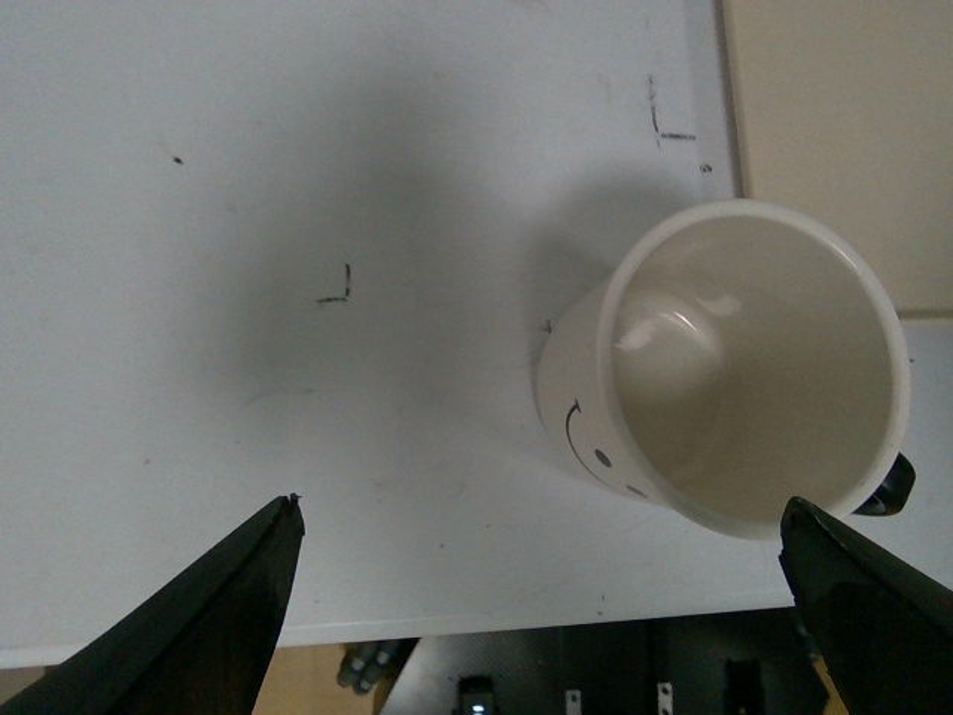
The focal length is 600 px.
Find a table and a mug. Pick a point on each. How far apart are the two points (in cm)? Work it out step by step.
Table: pixel (224, 179), depth ≈ 22.9 cm
Mug: pixel (731, 367), depth ≈ 24.1 cm
Offset across the image ≈ 21.4 cm
Depth offset = 24.1 − 22.9 = 1.2 cm
Distance = √(offset across the image² + depth offset²) = √(21.4² + 1.2²) = 21.4 cm
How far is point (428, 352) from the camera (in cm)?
23.4
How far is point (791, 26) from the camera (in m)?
0.28
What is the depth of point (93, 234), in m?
0.22
